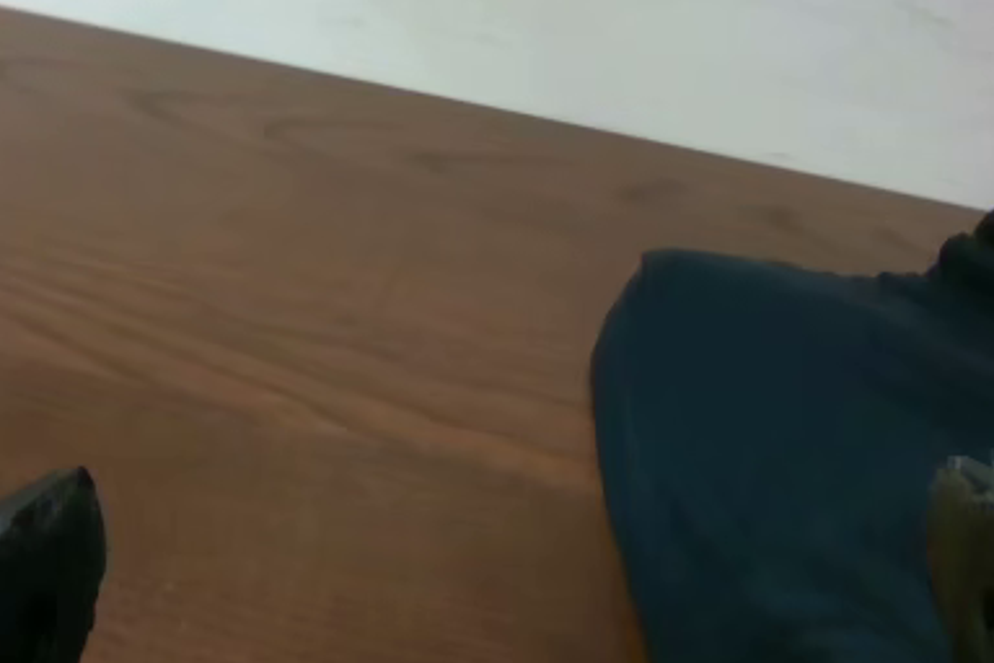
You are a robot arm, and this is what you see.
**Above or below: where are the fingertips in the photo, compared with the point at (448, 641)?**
In the photo, the fingertips are above the point at (448, 641).

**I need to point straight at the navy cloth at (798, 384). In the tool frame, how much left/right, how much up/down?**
The gripper should go 13.0 centimetres right and 14.8 centimetres down.

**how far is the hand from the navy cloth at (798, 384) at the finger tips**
31.1 centimetres from the fingertips.

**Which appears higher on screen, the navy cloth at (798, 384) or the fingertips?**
In the photo, the navy cloth at (798, 384) appears higher than the fingertips.

